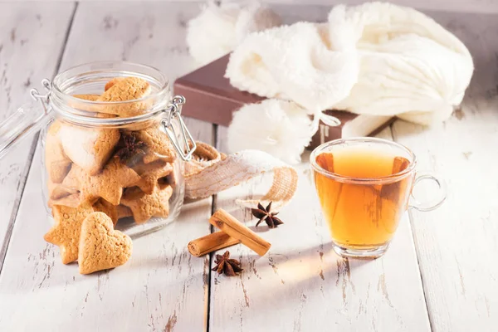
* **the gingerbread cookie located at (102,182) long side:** 0.059 meters.
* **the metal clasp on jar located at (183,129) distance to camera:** 0.901 meters.
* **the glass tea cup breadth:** 0.091 meters.
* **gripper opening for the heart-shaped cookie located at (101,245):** 0.043 meters.
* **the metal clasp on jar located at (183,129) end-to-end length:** 0.051 meters.
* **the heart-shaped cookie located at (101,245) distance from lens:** 0.830 meters.
